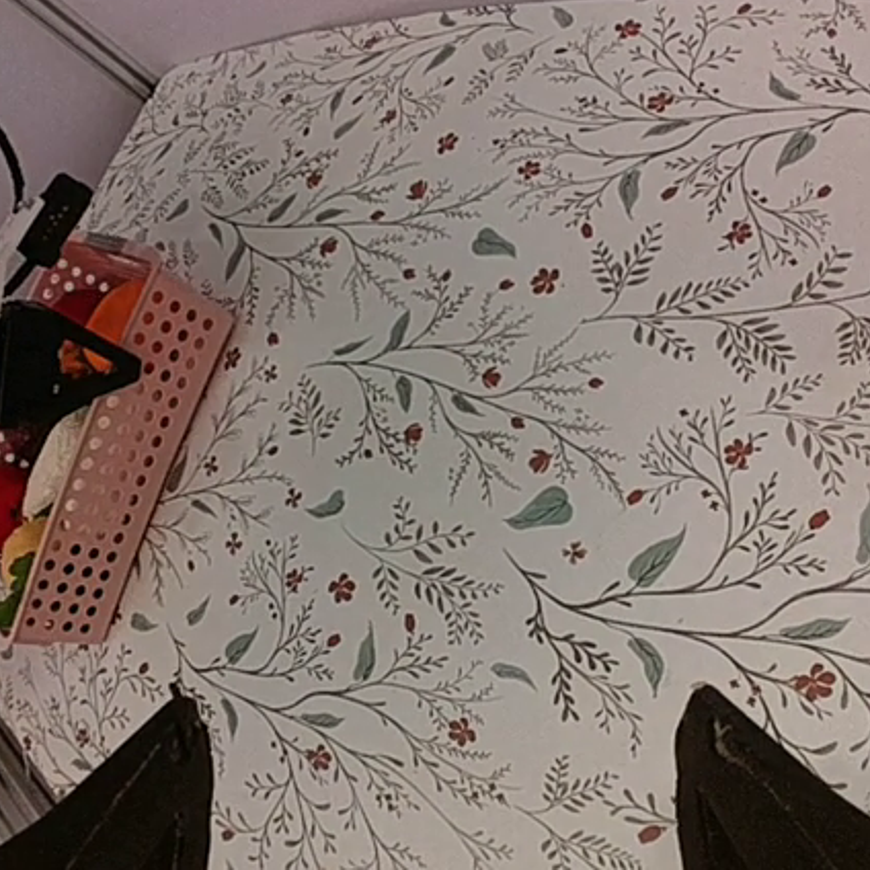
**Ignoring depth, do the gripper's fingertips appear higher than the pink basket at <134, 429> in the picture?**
no

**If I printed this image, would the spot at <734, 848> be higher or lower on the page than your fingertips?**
lower

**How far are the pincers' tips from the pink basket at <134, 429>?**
398 mm

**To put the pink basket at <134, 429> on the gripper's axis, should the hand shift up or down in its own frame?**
down

